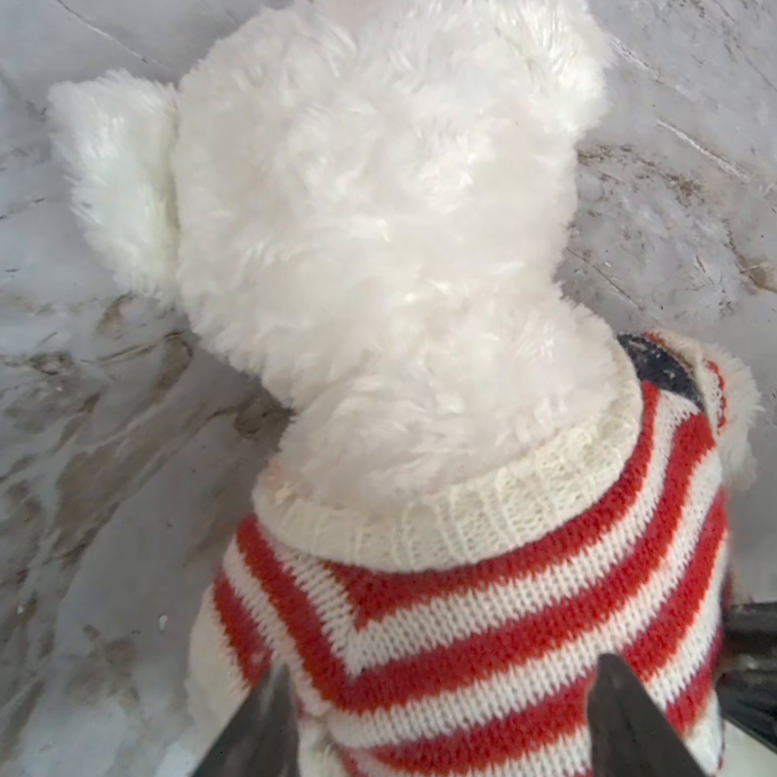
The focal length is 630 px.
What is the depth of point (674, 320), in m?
0.309
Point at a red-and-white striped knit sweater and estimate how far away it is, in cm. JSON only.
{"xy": [445, 666], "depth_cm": 12.7}
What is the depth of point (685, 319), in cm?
31.3
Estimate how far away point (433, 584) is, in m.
0.130
